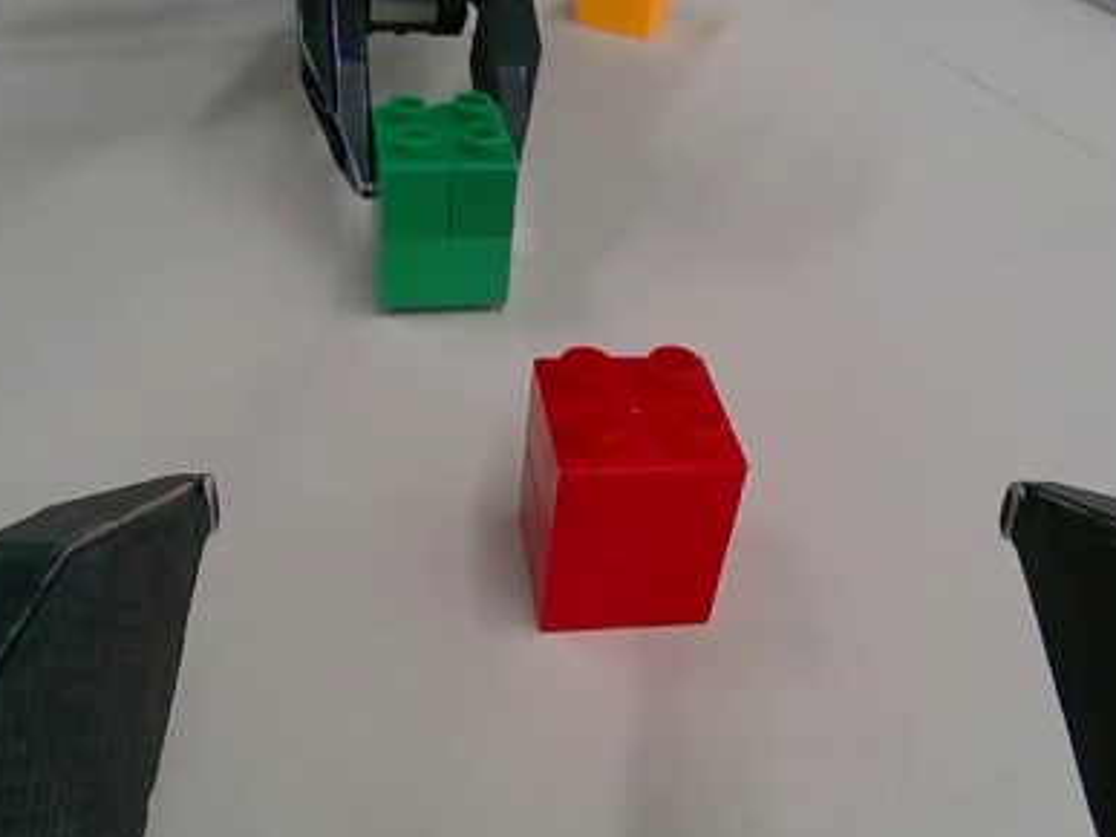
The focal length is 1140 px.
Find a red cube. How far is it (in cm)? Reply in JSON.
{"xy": [635, 466], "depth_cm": 17.7}
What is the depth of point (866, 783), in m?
0.177
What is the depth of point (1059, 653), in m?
0.092
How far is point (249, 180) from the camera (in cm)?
31.2
